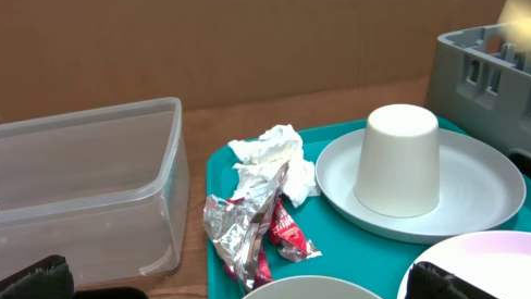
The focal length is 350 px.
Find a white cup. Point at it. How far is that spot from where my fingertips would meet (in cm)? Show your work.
Where the fingertips would meet: pixel (236, 275), depth ≈ 9.5 cm
White cup: pixel (397, 181), depth ≈ 30.5 cm
Forward = object depth - fingertip depth = 30.5 - 9.5 = 21.0 cm
Right of the fingertips ≈ 13.7 cm
Down from the fingertips ≈ -0.7 cm
Distance = √(forward² + right² + down²) = √(21.0² + 13.7² + (-0.7)²) = 25.1 cm
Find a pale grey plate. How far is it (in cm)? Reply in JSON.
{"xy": [482, 182], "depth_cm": 34.7}
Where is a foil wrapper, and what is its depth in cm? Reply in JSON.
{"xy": [237, 219], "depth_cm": 29.2}
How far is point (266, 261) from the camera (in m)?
0.285
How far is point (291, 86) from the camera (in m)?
0.611
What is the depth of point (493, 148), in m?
0.357
